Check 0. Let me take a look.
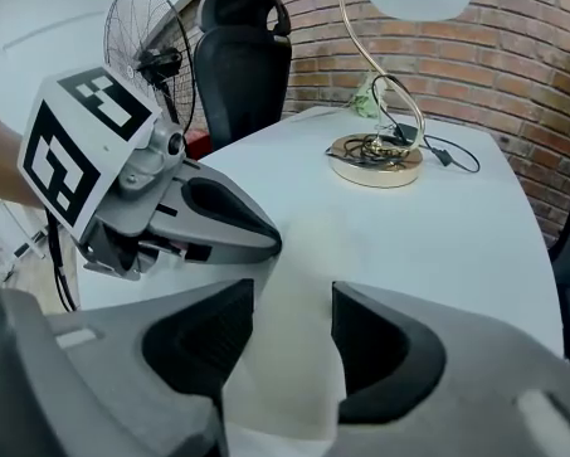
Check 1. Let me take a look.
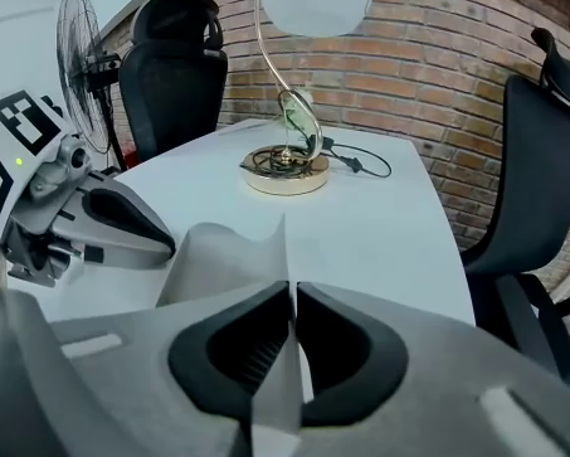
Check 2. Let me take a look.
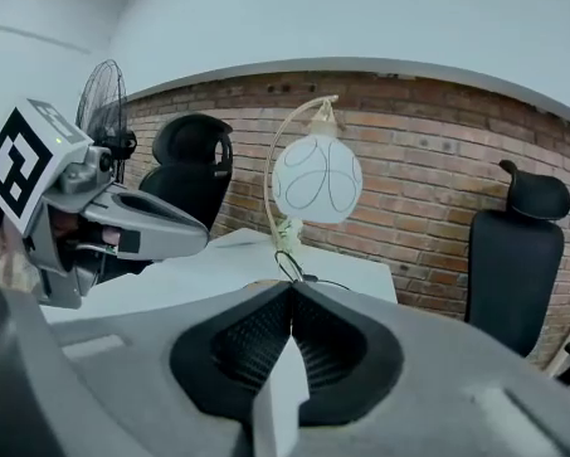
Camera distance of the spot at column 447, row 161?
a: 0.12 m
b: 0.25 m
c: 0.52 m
c
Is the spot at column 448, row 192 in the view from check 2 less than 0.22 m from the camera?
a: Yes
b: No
b
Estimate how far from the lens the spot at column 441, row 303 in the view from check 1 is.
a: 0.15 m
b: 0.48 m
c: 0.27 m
a
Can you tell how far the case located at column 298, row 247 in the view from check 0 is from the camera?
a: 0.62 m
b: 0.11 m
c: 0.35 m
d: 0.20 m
d
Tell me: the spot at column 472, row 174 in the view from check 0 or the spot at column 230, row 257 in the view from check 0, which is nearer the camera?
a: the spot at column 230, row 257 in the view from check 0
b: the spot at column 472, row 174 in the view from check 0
a
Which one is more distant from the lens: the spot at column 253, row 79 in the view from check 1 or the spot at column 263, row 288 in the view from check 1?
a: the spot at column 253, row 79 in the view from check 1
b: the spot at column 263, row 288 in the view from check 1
a
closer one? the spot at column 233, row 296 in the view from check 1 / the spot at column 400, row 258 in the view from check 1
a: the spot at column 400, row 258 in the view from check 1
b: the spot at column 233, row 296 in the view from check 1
b
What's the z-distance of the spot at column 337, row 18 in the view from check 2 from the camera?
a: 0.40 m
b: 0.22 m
a
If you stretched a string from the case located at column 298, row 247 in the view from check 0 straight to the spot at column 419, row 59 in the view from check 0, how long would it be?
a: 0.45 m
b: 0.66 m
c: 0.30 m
b
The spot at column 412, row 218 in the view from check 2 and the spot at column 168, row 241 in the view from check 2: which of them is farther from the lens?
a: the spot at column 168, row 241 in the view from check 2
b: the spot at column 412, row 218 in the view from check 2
b
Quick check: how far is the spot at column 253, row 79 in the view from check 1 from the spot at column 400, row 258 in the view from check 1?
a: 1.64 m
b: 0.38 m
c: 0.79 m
c
